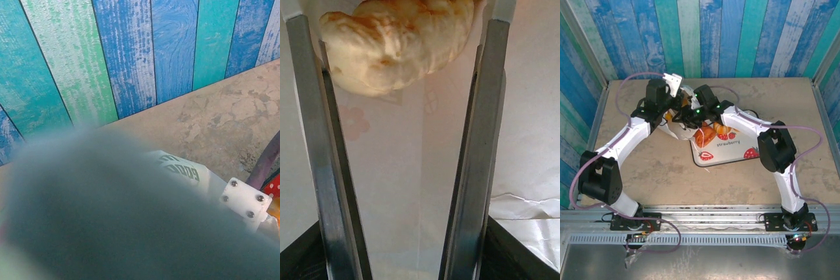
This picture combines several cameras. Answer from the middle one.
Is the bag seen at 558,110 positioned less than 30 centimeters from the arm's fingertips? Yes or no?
yes
